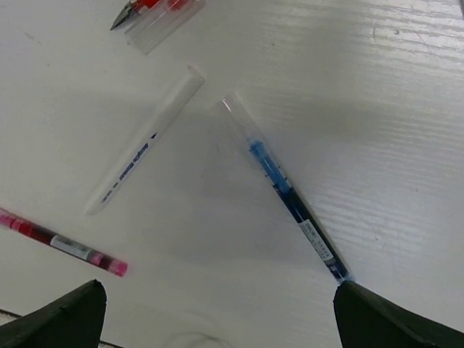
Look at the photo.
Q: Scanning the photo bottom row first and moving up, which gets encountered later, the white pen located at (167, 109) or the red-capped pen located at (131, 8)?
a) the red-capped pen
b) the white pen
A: a)
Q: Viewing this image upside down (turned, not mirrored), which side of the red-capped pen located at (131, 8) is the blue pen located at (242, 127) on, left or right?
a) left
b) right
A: a)
